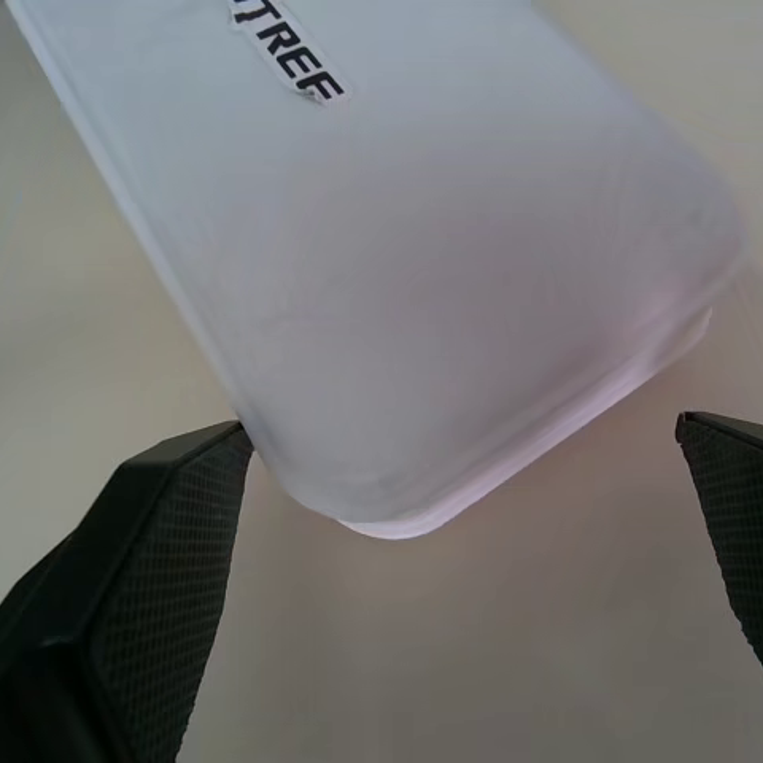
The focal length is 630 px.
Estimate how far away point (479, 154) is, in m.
0.112
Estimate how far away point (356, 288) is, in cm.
10.2
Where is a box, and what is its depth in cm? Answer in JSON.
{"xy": [445, 237], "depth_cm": 10.5}
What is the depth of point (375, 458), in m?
0.087
